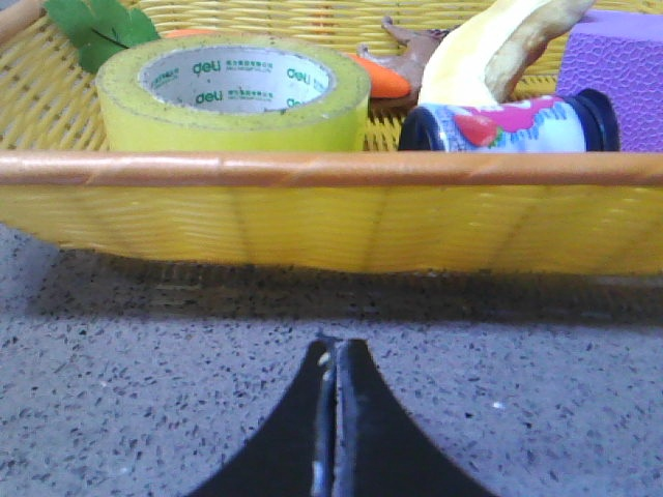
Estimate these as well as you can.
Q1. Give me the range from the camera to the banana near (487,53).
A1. 27.8 centimeters.

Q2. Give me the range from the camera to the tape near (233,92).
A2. 25.6 centimeters.

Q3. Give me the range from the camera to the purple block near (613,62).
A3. 25.6 centimeters.

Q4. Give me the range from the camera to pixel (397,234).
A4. 16.9 centimeters.

